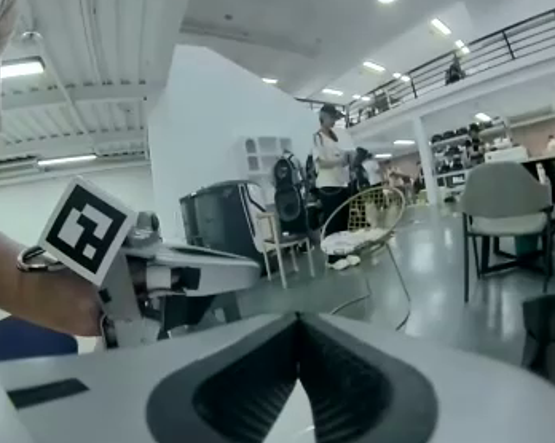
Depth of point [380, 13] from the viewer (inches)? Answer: 174.5 in.
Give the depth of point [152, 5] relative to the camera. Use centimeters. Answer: 145.8 cm.
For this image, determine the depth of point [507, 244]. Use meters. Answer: 1.495 m.
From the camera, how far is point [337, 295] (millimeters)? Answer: 1758 mm.
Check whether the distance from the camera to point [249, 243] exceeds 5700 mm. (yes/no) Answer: No.
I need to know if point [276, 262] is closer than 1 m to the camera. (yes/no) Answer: No.
